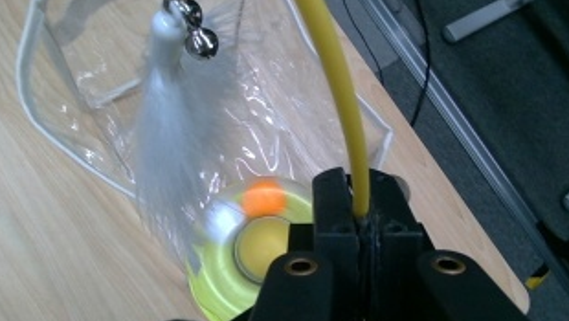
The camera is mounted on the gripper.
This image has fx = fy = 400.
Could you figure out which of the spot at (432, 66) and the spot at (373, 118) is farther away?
The spot at (432, 66)
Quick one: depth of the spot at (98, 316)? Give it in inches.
16.6 inches
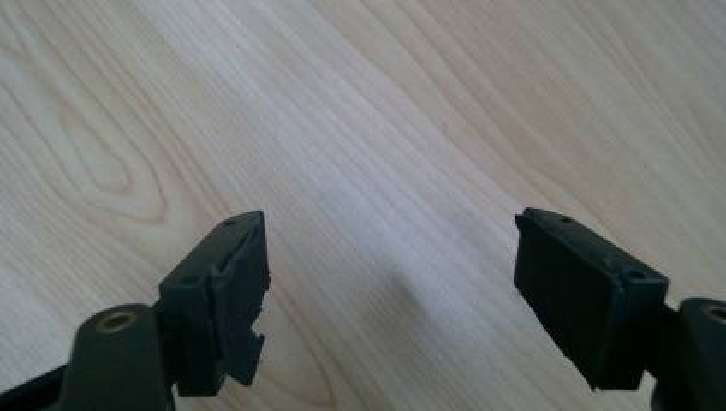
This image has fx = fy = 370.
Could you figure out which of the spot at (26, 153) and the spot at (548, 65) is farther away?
The spot at (548, 65)
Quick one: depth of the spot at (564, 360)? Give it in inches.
5.4 inches
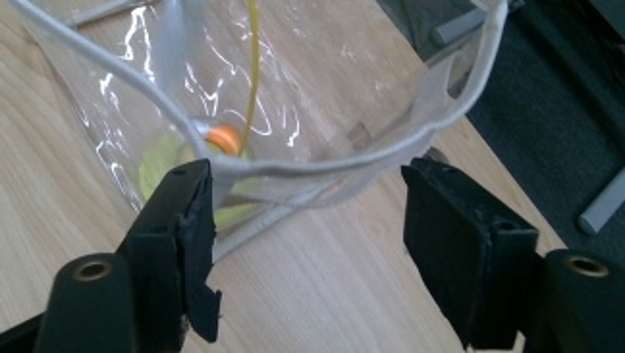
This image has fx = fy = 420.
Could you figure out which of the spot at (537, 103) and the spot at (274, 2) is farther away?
The spot at (537, 103)
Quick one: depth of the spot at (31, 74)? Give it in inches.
12.6 inches
